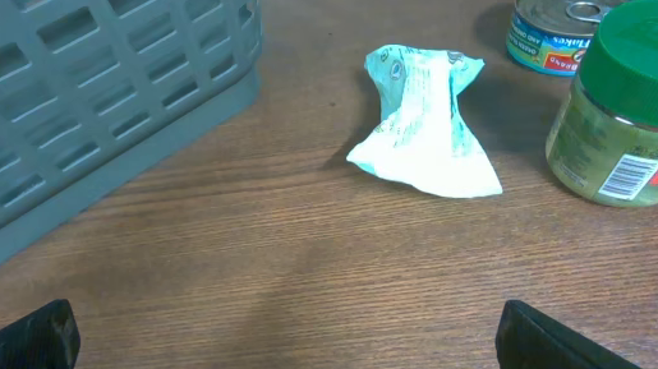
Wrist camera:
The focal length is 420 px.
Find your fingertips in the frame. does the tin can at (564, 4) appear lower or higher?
higher

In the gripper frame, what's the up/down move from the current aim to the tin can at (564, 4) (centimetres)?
up: 5.8

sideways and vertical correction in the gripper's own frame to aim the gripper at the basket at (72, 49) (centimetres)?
left: 10.9 and up: 4.1

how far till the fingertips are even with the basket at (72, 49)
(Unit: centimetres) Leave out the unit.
13.9

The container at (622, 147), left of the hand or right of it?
right

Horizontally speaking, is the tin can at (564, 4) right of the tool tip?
yep

